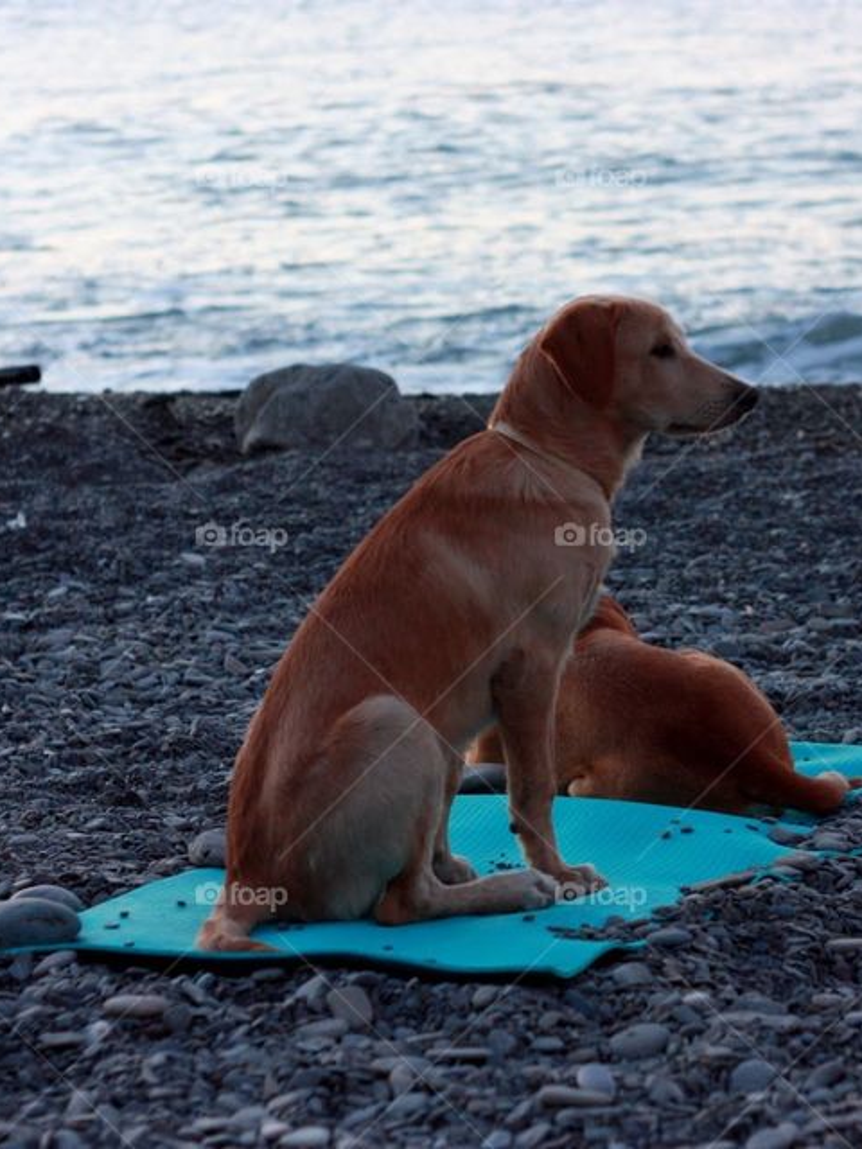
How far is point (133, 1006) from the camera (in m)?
4.414
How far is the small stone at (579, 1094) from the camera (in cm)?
388.7
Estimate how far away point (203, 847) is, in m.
5.648
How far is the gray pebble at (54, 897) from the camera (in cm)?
513.7
